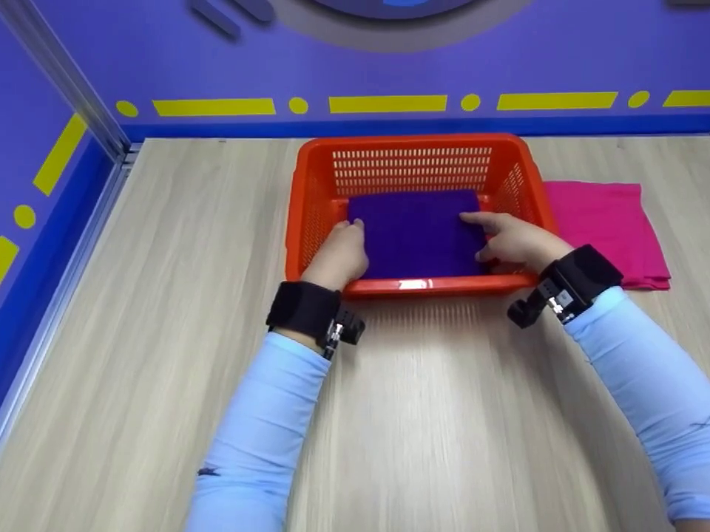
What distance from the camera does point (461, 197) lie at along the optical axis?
587mm

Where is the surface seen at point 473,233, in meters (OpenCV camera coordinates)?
(0.171, -0.047, 0.550)

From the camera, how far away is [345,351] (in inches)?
21.23

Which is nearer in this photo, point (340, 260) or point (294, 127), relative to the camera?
point (340, 260)

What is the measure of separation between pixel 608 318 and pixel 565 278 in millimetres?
55

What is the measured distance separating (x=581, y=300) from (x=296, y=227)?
13.65 inches

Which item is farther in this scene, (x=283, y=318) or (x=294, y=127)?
(x=294, y=127)

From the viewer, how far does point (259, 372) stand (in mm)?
384

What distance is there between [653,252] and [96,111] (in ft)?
3.18

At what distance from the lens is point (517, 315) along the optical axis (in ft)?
1.45

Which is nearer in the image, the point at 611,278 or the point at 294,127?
the point at 611,278

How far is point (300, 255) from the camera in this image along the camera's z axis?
502 millimetres

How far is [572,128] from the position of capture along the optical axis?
0.74m

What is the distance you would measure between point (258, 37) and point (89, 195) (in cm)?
44.2

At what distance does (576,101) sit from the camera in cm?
69.5

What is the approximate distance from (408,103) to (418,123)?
2.07 inches

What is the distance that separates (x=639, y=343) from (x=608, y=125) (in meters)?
0.57

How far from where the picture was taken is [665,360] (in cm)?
33.7

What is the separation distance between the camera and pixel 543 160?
705 millimetres

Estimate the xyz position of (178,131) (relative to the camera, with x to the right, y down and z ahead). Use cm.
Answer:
(-34.2, -26.3, 78.8)

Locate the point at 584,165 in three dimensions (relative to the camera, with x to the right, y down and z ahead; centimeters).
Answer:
(42.3, -18.5, 68.8)
